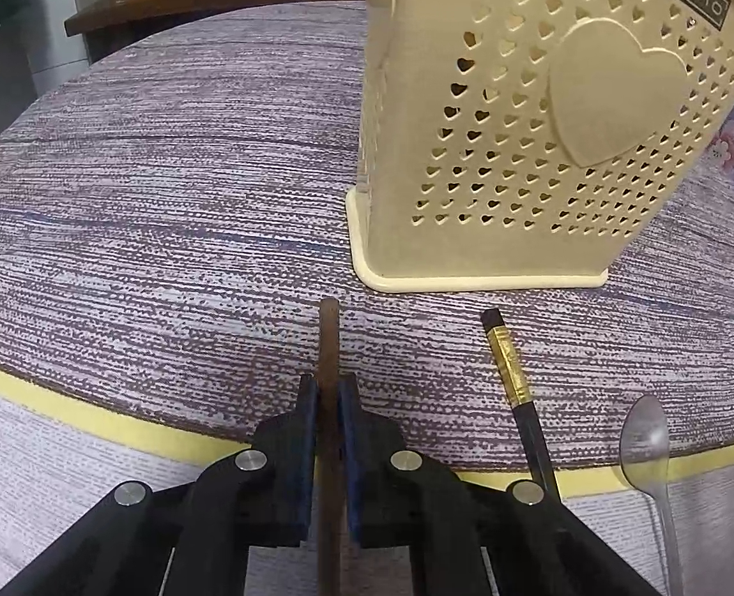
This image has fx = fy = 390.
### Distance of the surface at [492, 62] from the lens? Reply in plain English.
7.8 centimeters or so.

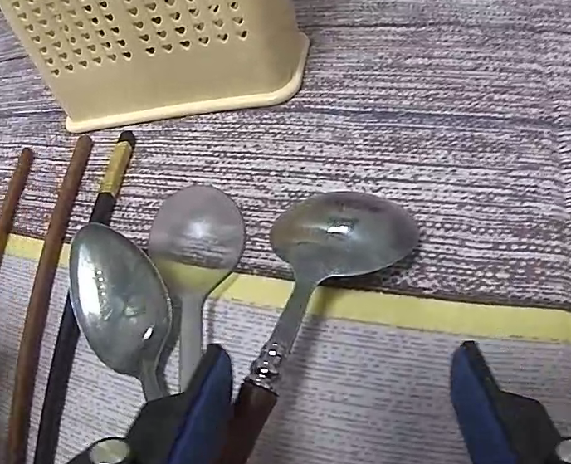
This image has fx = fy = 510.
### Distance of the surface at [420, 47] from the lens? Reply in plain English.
23.3 centimeters or so.

